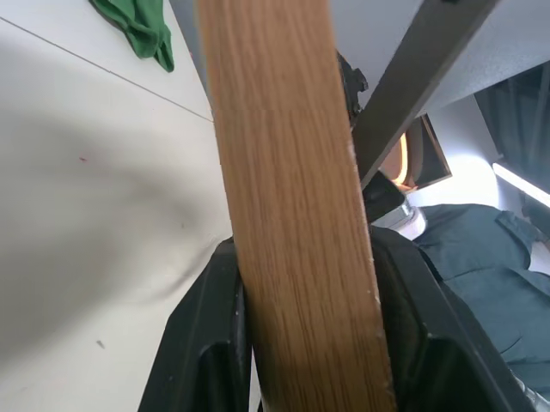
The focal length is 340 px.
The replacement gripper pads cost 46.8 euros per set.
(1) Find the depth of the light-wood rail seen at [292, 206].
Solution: 2.6 inches
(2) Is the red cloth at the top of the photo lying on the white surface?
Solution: The cloth there is green, not red.
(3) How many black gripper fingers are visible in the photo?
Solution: Two gripper fingers.
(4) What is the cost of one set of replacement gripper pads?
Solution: One set of replacement gripper pads costs 46.8 euros.
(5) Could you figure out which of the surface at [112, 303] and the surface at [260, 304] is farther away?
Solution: the surface at [112, 303]
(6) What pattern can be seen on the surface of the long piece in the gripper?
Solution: It shows a streaked wood grain running along its length.
